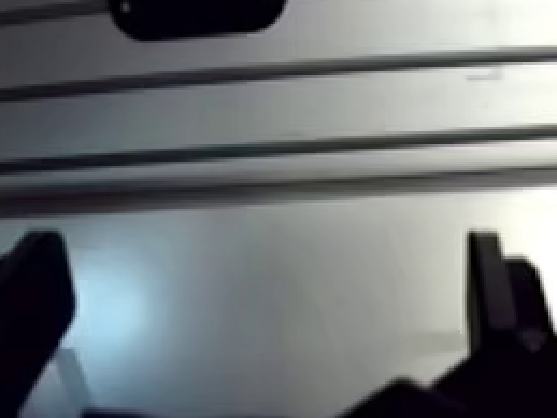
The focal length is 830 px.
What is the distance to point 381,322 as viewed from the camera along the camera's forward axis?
546mm

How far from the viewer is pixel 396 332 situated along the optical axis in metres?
0.55

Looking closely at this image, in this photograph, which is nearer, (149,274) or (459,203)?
(459,203)

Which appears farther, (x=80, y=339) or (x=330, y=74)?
(x=80, y=339)

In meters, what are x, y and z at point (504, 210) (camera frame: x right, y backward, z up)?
(0.139, -0.495, -0.001)

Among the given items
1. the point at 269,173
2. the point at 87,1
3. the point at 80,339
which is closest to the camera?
the point at 87,1

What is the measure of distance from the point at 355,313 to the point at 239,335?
8.2cm

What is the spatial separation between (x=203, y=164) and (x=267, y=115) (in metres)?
0.06

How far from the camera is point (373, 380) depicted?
57.3cm

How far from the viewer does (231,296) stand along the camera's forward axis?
21.54 inches

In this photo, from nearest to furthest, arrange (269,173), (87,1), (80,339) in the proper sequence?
(87,1)
(269,173)
(80,339)

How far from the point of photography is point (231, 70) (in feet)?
1.60

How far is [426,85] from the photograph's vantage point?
18.69 inches

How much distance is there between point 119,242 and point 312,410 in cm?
18.7

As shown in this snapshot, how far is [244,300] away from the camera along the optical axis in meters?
0.55

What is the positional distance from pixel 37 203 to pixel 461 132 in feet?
0.92

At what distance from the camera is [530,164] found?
19.40 inches

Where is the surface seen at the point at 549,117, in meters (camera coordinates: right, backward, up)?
(0.162, -0.475, 0.055)

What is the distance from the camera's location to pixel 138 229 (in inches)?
20.82

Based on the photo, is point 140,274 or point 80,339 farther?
point 80,339

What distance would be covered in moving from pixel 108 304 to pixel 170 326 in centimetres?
4.6

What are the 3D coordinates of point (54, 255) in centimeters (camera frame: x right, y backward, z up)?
(-4.8, -17.1, -1.0)

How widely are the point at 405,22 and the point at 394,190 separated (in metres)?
0.10
